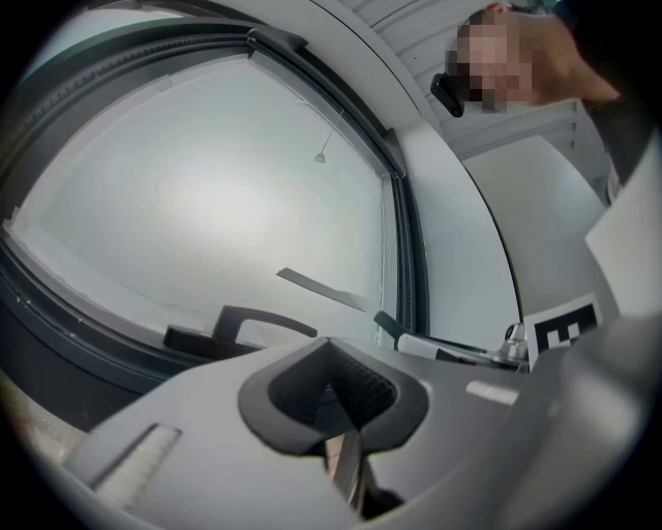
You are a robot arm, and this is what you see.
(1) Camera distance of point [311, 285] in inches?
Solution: approximately 10.5 inches
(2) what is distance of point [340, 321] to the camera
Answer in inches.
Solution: approximately 11.8 inches
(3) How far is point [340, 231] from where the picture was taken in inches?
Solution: approximately 14.1 inches
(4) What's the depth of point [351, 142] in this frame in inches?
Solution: approximately 20.0 inches
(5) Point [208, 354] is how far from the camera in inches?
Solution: approximately 4.6 inches
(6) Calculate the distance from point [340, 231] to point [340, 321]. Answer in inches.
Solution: approximately 7.9 inches
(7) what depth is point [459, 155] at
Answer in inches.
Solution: approximately 44.5 inches
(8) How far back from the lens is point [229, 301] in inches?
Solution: approximately 6.7 inches
